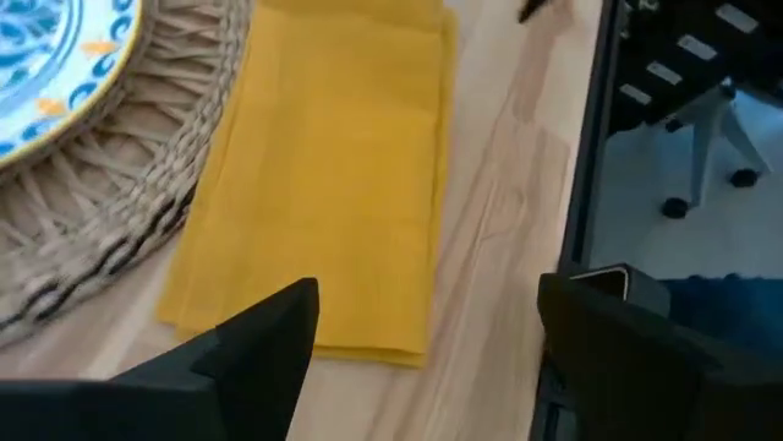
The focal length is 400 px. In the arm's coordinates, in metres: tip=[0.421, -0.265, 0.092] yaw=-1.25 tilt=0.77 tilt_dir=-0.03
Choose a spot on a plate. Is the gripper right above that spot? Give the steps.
Plate: at (66, 37)
Spot straight below the gripper: (360, 326)
Gap right in the picture ≈ -0.146 m
Gap up in the picture ≈ 0.126 m
Picture right, in the arm's axes = (cos(yaw), sin(yaw)) = (cos(-1.25), sin(-1.25)) = (0.315, -0.949)
Picture up, in the arm's axes = (-sin(yaw), cos(yaw)) = (0.949, 0.315)
Move = gap right × picture right + gap up × picture up = -0.146 × (0.315, -0.949) + 0.126 × (0.949, 0.315) = (0.074, 0.178) m
New position = tip + move = (0.421, -0.265) + (0.074, 0.178) = (0.495, -0.087) m
Distance to move = √(0.074² + 0.178²) = 0.193 m
Lined up (within 0.02 m)? 0.193 ≥ 0.02, so no
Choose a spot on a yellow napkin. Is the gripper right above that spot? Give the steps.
Yellow napkin: at (316, 203)
Spot straight below the gripper: (360, 326)
Gap right in the picture ≈ -0.025 m
Gap up in the picture ≈ 0.058 m
Picture right, in the arm's axes = (cos(yaw), sin(yaw)) = (cos(-1.25), sin(-1.25)) = (0.315, -0.949)
Picture up, in the arm's axes = (-sin(yaw), cos(yaw)) = (0.949, 0.315)
Move = gap right × picture right + gap up × picture up = -0.025 × (0.315, -0.949) + 0.058 × (0.949, 0.315) = (0.047, 0.042) m
New position = tip + move = (0.421, -0.265) + (0.047, 0.042) = (0.468, -0.223) m
Distance to move = √(0.047² + 0.042²) = 0.063 m
Lined up (within 0.02 m)? 0.063 ≥ 0.02, so no
